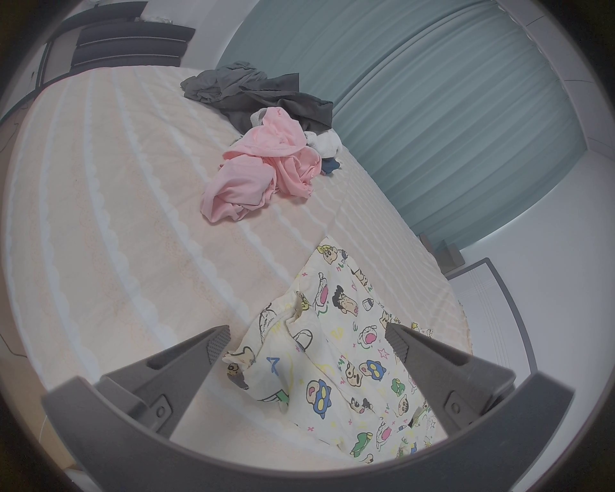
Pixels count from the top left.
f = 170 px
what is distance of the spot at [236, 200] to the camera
I'd say 0.198 metres.

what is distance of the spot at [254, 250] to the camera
I'd say 0.222 metres.

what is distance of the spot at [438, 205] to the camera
I'd say 1.194 metres.

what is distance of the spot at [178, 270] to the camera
I'd say 0.147 metres.

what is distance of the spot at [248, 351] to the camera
I'd say 0.118 metres.

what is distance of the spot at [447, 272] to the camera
I'd say 1.156 metres.

